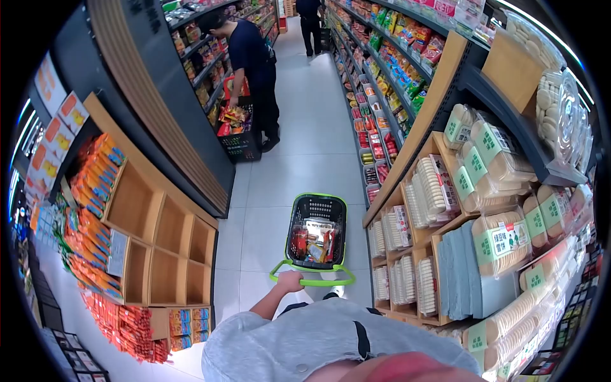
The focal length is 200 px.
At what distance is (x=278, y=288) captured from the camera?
59.4 cm

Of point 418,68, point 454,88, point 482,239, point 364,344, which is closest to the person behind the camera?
point 364,344

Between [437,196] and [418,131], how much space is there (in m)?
0.268

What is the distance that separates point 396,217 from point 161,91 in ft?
5.022

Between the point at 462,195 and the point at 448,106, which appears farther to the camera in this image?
the point at 448,106

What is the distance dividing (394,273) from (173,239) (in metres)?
1.480

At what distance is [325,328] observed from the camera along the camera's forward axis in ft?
0.899

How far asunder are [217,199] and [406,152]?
1.379 meters

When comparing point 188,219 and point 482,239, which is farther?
point 188,219

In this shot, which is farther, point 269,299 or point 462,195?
point 269,299

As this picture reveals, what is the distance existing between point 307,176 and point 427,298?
1577mm

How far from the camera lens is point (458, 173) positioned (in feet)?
1.505

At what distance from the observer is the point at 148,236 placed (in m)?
0.769

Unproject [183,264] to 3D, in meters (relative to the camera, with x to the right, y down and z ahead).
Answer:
(-0.845, 0.448, 1.071)

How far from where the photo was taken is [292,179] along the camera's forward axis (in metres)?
1.969

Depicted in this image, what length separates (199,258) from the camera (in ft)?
4.448

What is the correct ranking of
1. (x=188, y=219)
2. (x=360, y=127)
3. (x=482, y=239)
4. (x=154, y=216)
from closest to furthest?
1. (x=482, y=239)
2. (x=154, y=216)
3. (x=188, y=219)
4. (x=360, y=127)

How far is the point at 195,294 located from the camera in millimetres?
1262

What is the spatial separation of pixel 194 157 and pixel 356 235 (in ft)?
4.378

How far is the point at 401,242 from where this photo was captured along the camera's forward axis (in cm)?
95.9

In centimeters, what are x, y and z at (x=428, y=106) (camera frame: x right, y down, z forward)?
(42.3, -32.5, 54.5)

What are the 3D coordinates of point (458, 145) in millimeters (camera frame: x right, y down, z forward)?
(513, -180, 511)

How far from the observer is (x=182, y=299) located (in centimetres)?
97.4
